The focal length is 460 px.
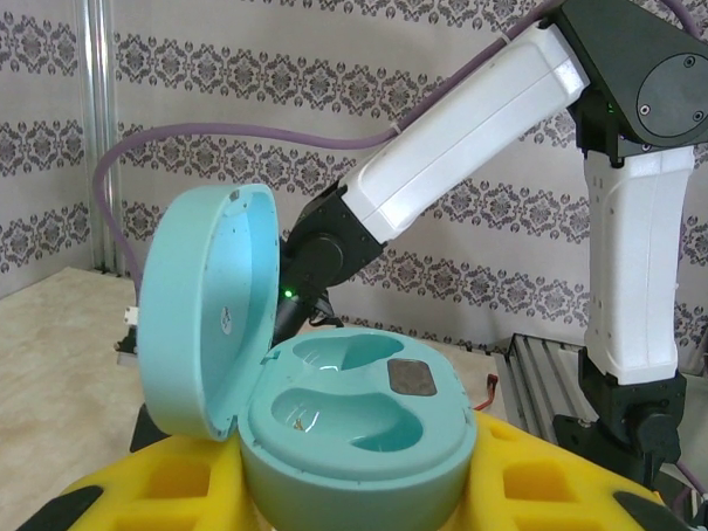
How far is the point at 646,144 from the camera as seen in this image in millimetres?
305

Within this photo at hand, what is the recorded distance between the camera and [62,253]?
29.27 inches

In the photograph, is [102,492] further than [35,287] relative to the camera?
No

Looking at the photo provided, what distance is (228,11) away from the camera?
2.198 ft

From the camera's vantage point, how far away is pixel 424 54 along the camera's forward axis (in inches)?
25.45

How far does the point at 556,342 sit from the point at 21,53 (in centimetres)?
88.6

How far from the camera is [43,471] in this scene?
38.8 cm

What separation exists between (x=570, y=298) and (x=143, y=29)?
2.561 ft

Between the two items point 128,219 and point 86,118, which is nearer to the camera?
point 86,118

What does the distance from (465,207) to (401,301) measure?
18.7 centimetres

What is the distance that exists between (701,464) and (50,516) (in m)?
0.68

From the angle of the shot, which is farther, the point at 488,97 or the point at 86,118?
the point at 86,118

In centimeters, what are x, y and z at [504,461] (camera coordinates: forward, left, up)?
(6.9, -2.3, -3.0)

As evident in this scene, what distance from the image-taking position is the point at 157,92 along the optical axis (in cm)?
72.9

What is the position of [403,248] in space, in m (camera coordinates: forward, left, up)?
(0.746, -0.079, 0.027)

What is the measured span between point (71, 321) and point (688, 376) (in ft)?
3.02

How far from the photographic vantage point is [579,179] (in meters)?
0.67

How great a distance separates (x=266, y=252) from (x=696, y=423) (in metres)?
0.72

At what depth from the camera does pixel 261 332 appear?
0.10 metres

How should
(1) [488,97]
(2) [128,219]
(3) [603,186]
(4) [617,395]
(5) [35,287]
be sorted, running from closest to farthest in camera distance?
1. (1) [488,97]
2. (3) [603,186]
3. (4) [617,395]
4. (5) [35,287]
5. (2) [128,219]

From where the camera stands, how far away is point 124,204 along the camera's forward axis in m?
0.81

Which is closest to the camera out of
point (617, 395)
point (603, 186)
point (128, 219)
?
point (603, 186)

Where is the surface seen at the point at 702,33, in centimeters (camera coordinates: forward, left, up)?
(59.1, -44.6, 29.7)
